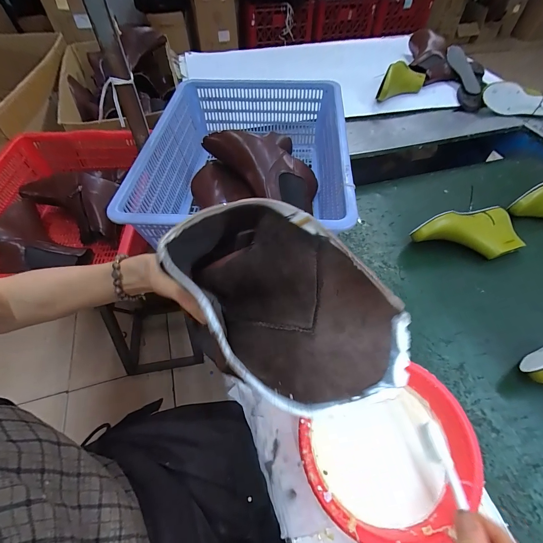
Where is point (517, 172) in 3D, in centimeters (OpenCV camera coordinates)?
(67.7, -27.3, 79.3)

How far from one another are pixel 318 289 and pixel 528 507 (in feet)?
1.39

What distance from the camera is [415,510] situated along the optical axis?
323 millimetres

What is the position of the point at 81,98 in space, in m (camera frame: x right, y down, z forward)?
(-0.644, -0.586, 0.978)

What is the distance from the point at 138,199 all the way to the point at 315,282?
15.01 inches

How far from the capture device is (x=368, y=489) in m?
0.34

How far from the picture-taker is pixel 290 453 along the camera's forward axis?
373mm

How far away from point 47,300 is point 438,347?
588mm

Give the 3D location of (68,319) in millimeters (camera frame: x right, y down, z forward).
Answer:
(-930, 221, 1322)

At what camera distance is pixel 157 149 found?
0.54 m

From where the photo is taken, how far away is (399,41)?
1226 millimetres

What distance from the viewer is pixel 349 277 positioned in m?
0.25

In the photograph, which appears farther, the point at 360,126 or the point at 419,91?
the point at 419,91

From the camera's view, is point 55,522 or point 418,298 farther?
point 418,298

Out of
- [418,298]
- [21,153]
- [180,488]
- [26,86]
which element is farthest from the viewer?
[26,86]

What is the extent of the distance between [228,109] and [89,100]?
0.63m

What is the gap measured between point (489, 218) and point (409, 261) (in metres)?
0.20

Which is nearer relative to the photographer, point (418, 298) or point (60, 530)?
point (60, 530)

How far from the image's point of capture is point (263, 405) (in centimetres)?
40.4

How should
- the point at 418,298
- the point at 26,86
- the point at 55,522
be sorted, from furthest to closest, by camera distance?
the point at 26,86 > the point at 418,298 > the point at 55,522

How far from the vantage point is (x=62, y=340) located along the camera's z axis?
1326mm

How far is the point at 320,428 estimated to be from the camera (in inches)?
14.26

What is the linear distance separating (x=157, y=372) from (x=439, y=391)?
1.10 meters
